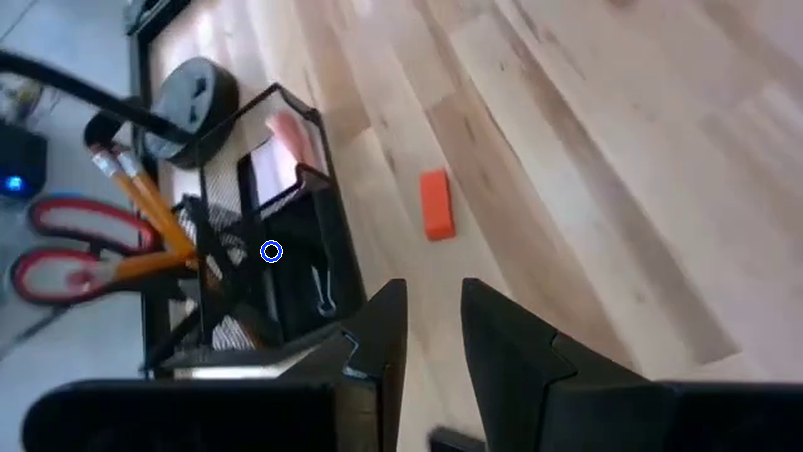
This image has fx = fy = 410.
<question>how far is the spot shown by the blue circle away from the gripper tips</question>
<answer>Right now, the spot shown by the blue circle is 23.5 centimetres from the gripper tips.</answer>
